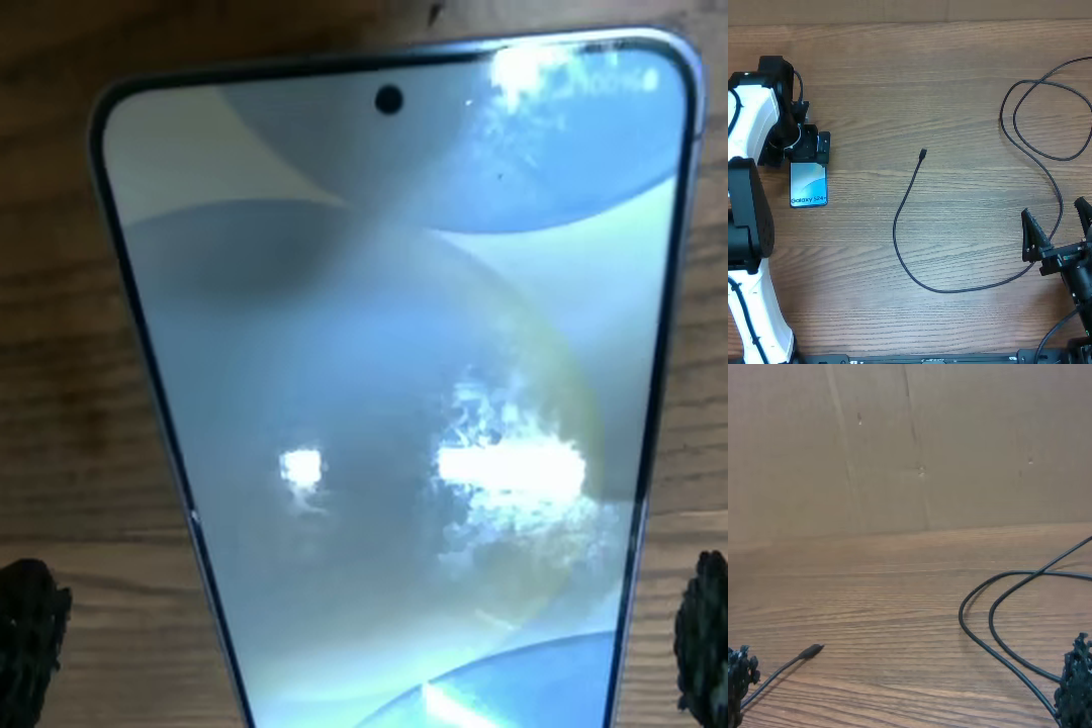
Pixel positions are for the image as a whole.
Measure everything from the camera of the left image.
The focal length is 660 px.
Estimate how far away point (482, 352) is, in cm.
9.2
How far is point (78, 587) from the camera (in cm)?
12.5
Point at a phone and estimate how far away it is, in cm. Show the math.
Pixel: (399, 365)
Opposite edges: (150, 377), (664, 377)
Size in the image = 664 - 150 = 514 px
Real size: about 7.4 cm
Depth = focal length * real size / size in the image = 660 * 7.4 / 514 = 9.5 cm
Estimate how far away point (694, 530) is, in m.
0.12
